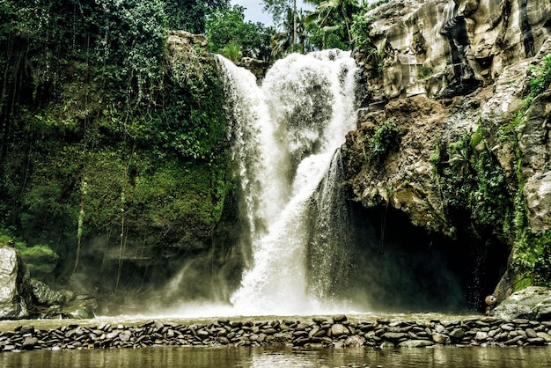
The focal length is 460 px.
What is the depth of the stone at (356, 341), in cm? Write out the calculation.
Endpoints: (344, 341), (365, 341)
Actual span ≈ 34.6 cm
Span in pixels = 365 - 344 = 21 px
Distance from the camera = focal length × actual span / span in pixels = 460 × 34.6 / 21 = 757.9 cm
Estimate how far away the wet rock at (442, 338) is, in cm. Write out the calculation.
Endpoints: (431, 337), (451, 340)
Actual span ≈ 31.1 cm
Span in pixels = √((451 - 431)² + (340 - 337)²) = 20 px
Distance from the camera = focal length × actual span / span in pixels = 460 × 31.1 / 20 = 715.3 cm
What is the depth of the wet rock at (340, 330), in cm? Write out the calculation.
Endpoints: (329, 332), (348, 329)
Actual span ≈ 32.8 cm
Span in pixels = √((348 - 329)² + (332 - 329)²) = 19 px
Distance from the camera = focal length × actual span / span in pixels = 460 × 32.8 / 19 = 794.1 cm
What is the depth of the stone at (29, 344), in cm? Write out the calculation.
Endpoints: (22, 343), (37, 343)
Actual span ≈ 26.0 cm
Span in pixels = 37 - 22 = 15 px
Distance from the camera = focal length × actual span / span in pixels = 460 × 26.0 / 15 = 797.3 cm
